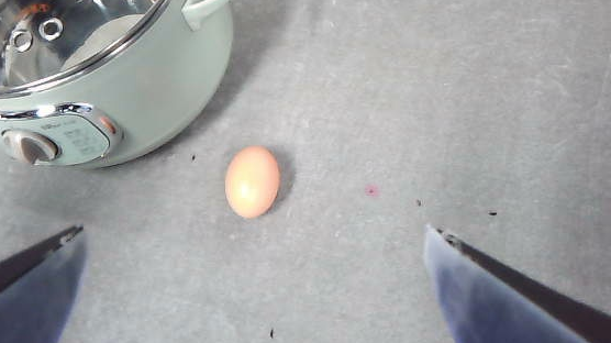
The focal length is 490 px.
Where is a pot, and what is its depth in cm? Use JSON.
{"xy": [77, 45], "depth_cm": 50.2}
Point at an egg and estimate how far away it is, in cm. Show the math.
Location: (253, 177)
Opposite edges: (252, 146), (252, 217)
Size in pixels = 217 - 146 = 71 px
True size ≈ 5.7 cm
Distance from the camera = focal length · true size / size in pixels = 490 · 5.7 / 71 = 39.3 cm
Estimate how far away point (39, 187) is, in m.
0.46
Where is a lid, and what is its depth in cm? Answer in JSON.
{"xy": [7, 23], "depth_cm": 44.8}
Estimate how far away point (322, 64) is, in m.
0.46
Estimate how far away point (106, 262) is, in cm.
41.2
